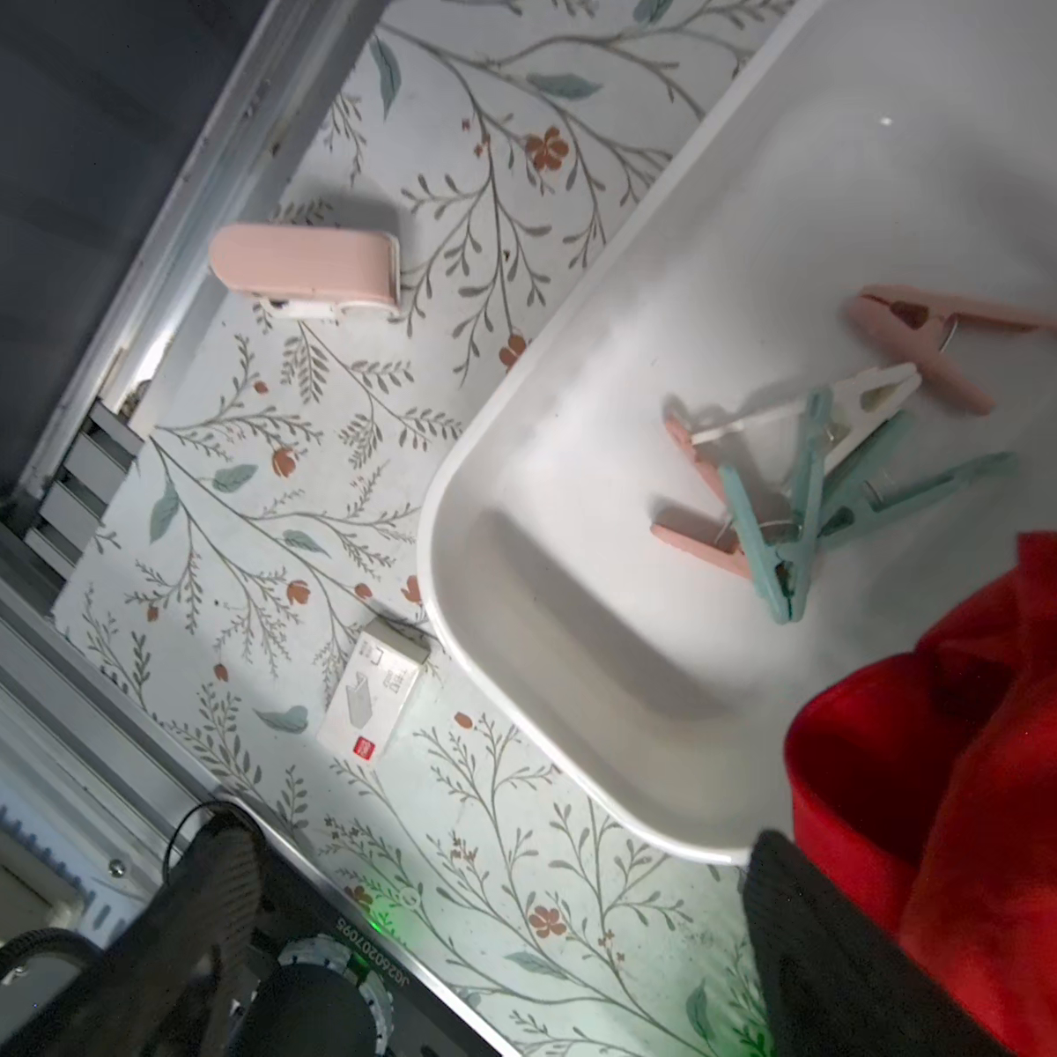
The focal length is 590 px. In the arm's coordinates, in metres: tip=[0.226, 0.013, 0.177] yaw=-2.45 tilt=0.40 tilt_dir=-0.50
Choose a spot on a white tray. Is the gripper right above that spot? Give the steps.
White tray: at (1016, 151)
Spot straight below the gripper: (553, 616)
Offset right in the image: about 0.148 m
Offset up in the image: about 0.152 m
Image right, in the arm's axes = (cos(yaw), sin(yaw)) = (cos(-2.45), sin(-2.45)) = (-0.770, -0.638)
Image up, in the arm's axes = (-sin(yaw), cos(yaw)) = (0.638, -0.770)
Move = offset right * image right + offset up * image up = 0.148 * (-0.770, -0.638) + 0.152 * (0.638, -0.770) = (-0.017, -0.211) m
Goal = tip + move = (0.226, 0.013) + (-0.017, -0.211) = (0.209, -0.198) m
Distance to move = sqrt((-0.017)^2 + (-0.211)^2) = 0.212 m
Lined up (within 0.02 m)? 0.212 >= 0.02, so no
